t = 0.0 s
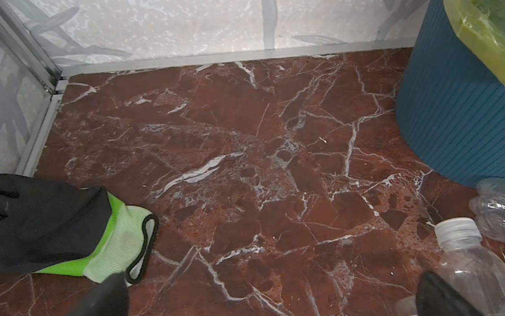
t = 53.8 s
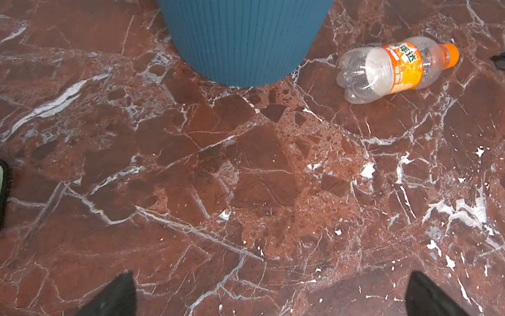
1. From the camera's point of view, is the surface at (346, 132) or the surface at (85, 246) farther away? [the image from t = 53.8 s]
It would be the surface at (346, 132).
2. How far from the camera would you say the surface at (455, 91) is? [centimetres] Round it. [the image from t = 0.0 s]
I'd say 28 centimetres.
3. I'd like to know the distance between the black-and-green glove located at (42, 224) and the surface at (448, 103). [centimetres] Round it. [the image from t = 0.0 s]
Around 47 centimetres.
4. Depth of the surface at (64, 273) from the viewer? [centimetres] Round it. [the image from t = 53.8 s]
The surface at (64, 273) sits about 31 centimetres away.
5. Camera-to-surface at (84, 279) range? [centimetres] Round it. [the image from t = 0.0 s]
Maybe 36 centimetres.
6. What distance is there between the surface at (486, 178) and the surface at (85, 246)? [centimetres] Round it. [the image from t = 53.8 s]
About 46 centimetres, straight-line.
